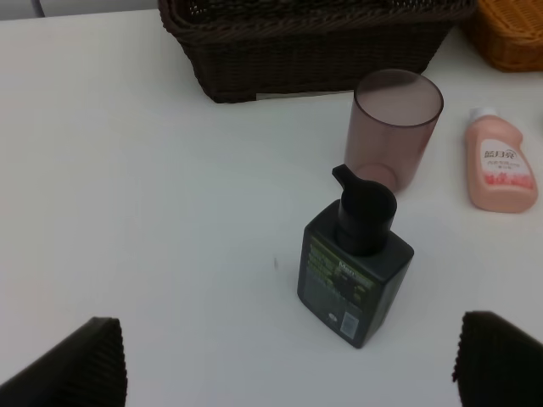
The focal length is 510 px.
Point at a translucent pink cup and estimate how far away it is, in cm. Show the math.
Position in the image: (394, 127)
Endpoints: (351, 110), (427, 142)
Size in the image = sqrt((427 - 351)^2 + (142 - 110)^2) = 82 px
True size ≈ 6.9 cm
Depth = focal length * true size / size in the image = 510 * 6.9 / 82 = 42.9 cm
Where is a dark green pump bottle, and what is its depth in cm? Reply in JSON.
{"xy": [355, 264], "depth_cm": 31.7}
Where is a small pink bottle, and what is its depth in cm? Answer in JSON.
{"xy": [501, 163], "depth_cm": 47.0}
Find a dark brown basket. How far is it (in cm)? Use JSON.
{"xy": [314, 51], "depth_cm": 51.4}
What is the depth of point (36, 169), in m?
0.51
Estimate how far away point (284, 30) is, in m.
0.48
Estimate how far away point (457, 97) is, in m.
0.59
